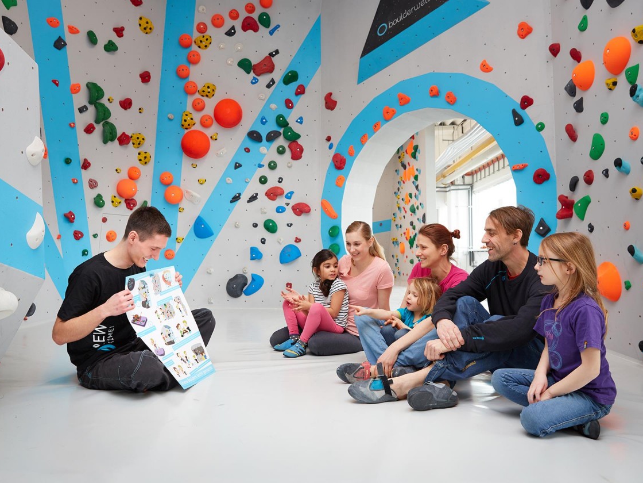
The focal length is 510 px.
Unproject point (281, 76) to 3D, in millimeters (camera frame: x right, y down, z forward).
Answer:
(-456, -1854, 5749)

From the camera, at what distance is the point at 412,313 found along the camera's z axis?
2.67m

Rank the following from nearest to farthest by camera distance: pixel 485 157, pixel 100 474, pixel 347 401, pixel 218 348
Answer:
1. pixel 100 474
2. pixel 347 401
3. pixel 218 348
4. pixel 485 157

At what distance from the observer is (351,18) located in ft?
17.8

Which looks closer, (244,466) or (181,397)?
(244,466)

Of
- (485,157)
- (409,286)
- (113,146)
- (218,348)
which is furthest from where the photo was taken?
(485,157)

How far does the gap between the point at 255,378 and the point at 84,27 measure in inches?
158

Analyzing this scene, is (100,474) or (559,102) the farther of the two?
(559,102)

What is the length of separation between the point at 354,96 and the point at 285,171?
1.12 meters

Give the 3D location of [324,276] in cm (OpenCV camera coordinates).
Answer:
(2, 22, 318)

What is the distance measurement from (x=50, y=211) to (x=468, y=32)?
3.82m

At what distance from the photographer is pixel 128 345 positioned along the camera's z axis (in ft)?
7.55

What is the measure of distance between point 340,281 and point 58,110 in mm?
3195

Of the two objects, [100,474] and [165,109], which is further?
[165,109]

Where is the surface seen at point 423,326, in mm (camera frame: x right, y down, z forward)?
(451, 374, 2272)

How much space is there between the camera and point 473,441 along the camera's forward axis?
5.48 feet

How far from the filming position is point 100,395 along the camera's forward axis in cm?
214

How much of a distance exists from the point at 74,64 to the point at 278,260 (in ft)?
9.13

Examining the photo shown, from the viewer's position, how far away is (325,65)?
5803mm

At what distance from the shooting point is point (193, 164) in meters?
5.55

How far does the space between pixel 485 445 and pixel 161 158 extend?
4696mm

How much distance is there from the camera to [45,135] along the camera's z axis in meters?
4.48

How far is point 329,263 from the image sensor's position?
125 inches
